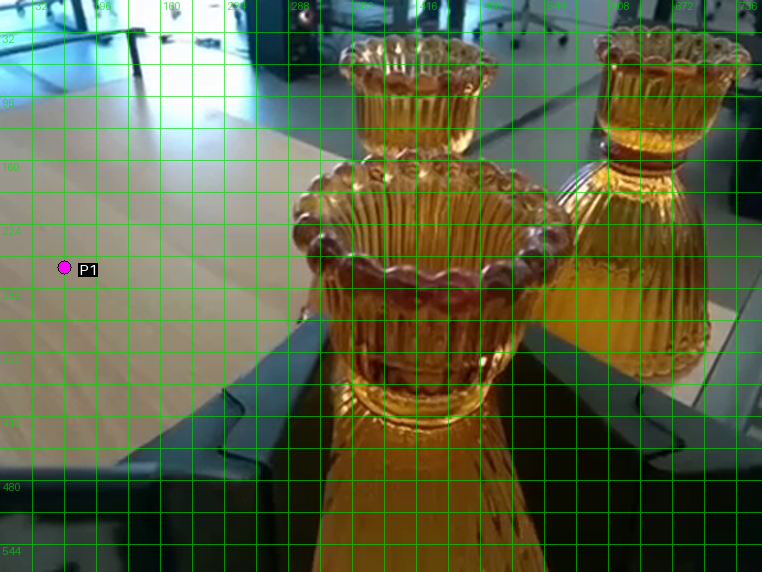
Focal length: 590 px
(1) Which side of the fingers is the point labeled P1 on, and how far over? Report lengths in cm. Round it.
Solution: Left by 13 cm.
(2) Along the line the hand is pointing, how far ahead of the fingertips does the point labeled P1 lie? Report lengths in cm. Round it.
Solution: ~11 cm.
